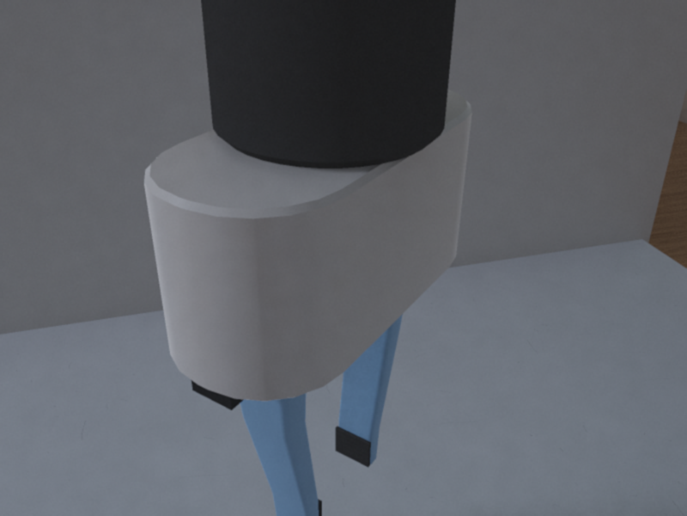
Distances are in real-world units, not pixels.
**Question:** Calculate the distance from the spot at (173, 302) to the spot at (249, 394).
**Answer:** Looks like 3.3 cm.

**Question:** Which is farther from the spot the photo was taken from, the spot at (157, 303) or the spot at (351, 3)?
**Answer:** That's the spot at (157, 303).

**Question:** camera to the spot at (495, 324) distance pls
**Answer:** It's roughly 73.3 cm from the lens.

